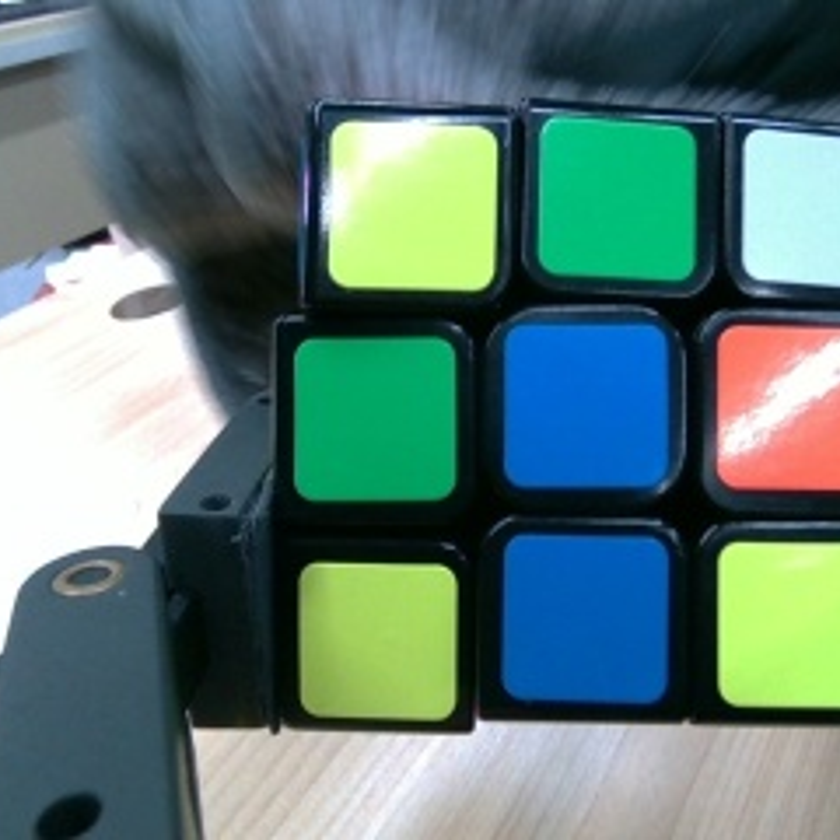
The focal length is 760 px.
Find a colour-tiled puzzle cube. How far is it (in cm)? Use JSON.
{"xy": [582, 537], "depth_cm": 7.8}
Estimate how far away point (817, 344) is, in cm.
7.7
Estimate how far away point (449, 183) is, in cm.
7.5
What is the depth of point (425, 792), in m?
0.19
